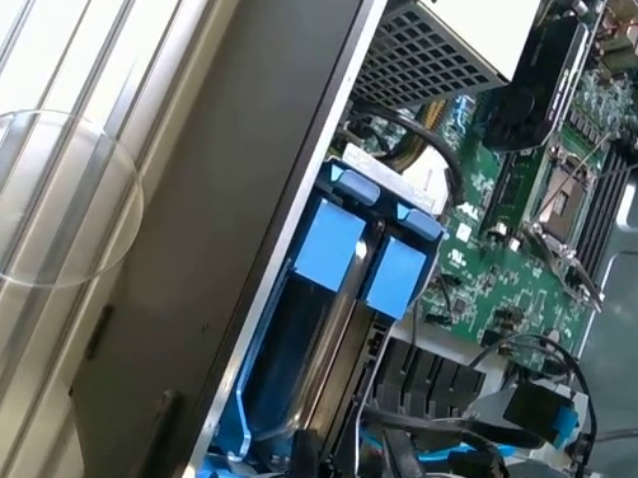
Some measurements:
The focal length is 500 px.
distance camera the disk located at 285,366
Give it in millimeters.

183mm

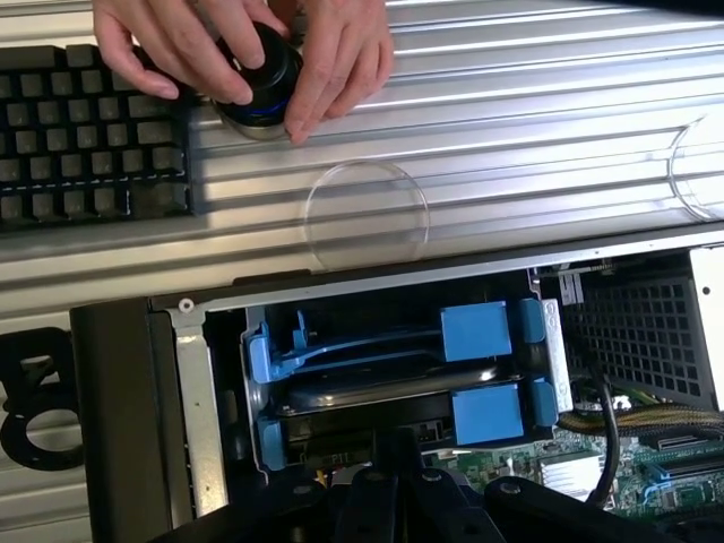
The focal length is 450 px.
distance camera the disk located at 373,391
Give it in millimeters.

174mm

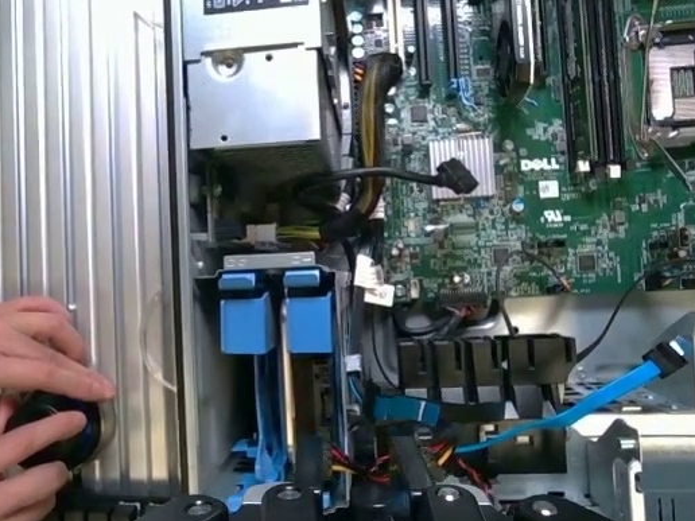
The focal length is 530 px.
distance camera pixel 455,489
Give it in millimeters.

104mm

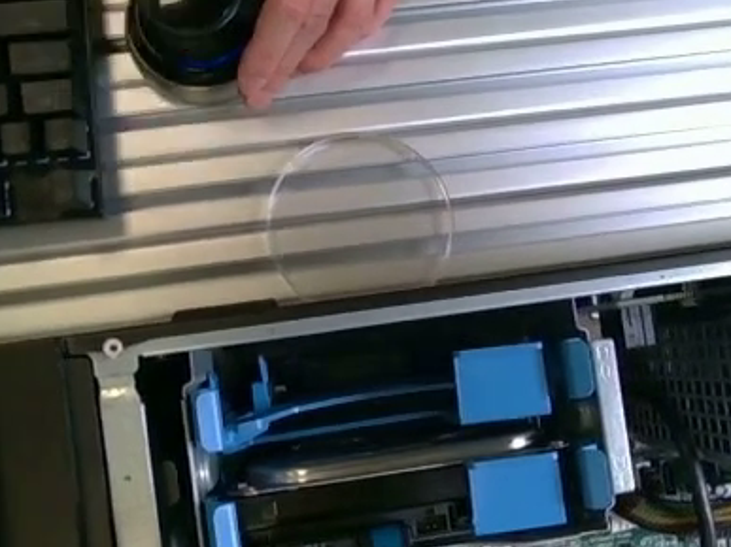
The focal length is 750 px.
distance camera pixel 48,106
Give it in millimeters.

338mm

